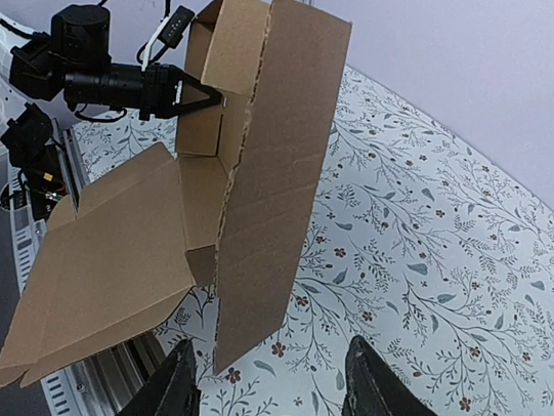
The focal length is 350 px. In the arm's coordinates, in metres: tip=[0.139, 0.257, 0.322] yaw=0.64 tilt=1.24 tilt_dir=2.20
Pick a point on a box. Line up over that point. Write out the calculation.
Box: at (169, 201)
Where the gripper would land: below the image
Offset right in the image ≈ -0.104 m
Offset up in the image ≈ 0.219 m
Image right, in the arm's axes = (cos(yaw), sin(yaw)) = (cos(0.64), sin(0.64)) = (0.802, 0.597)
Image up, in the arm's axes = (-sin(yaw), cos(yaw)) = (-0.597, 0.802)
Move = offset right · image right + offset up · image up = -0.104 · (0.802, 0.597) + 0.219 · (-0.597, 0.802) = (-0.214, 0.114) m
New position = tip + move = (0.139, 0.257) + (-0.214, 0.114) = (-0.075, 0.371) m
Length of the move = √((-0.214)² + 0.114²) = 0.242 m
Lined up already (within 0.02 m)? 0.242 ≥ 0.02, so no
